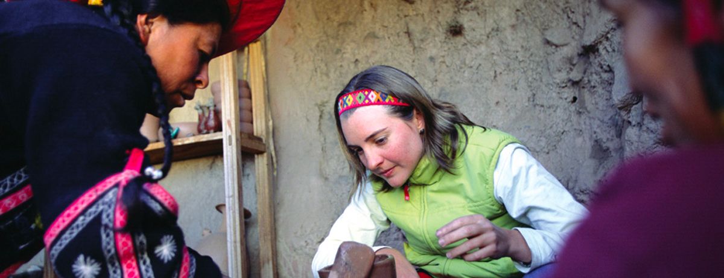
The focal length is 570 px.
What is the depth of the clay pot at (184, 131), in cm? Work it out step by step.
Endpoints: (171, 126), (197, 123)
True span ~ 15.6 cm
Apparent span = sqrt((197 - 171)**2 + (126 - 123)**2) = 26 px
Depth = focal length * true span / apparent span = 570 * 15.6 / 26 = 342.0 cm
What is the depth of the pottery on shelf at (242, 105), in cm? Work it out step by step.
Endpoints: (242, 79), (242, 132)
True span ~ 31.1 cm
Apparent span = 132 - 79 = 53 px
Depth = focal length * true span / apparent span = 570 * 31.1 / 53 = 334.5 cm
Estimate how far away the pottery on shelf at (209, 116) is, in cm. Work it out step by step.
Endpoints: (210, 99), (215, 132)
True span ~ 19.7 cm
Apparent span = sqrt((215 - 210)**2 + (132 - 99)**2) = 33 px
Depth = focal length * true span / apparent span = 570 * 19.7 / 33 = 340.3 cm
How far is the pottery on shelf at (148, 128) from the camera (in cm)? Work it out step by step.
Endpoints: (150, 114), (150, 142)
True span ~ 17.4 cm
Apparent span = 142 - 114 = 28 px
Depth = focal length * true span / apparent span = 570 * 17.4 / 28 = 354.2 cm
